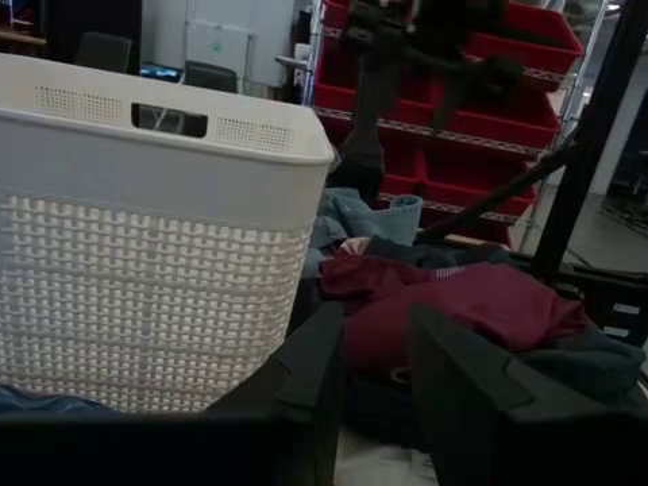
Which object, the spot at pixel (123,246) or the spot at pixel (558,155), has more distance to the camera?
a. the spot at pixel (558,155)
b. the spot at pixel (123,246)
a

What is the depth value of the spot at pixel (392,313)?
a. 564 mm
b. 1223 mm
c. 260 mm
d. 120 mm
c

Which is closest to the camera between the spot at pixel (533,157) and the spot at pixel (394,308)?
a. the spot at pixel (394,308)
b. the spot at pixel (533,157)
a

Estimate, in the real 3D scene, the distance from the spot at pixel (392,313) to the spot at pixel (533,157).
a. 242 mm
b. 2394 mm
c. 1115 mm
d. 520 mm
b

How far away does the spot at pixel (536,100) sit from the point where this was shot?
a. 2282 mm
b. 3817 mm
a

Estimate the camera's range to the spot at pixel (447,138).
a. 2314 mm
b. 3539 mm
a

